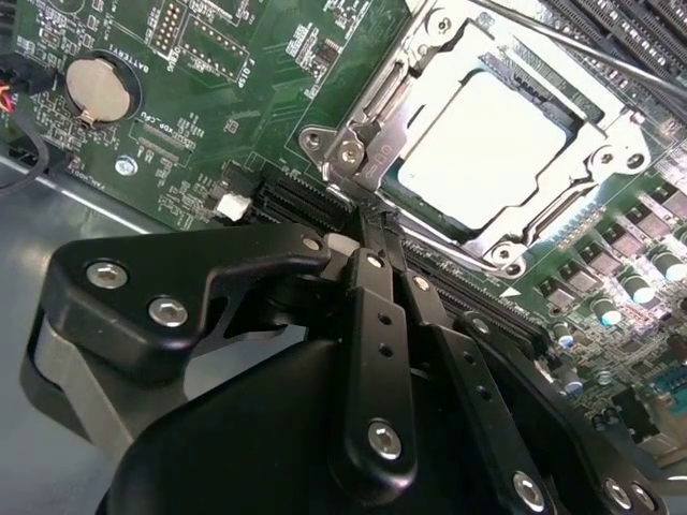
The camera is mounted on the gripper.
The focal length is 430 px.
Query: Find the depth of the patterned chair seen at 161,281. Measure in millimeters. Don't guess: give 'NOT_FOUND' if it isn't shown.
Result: NOT_FOUND
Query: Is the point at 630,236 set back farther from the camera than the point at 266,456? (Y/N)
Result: Y
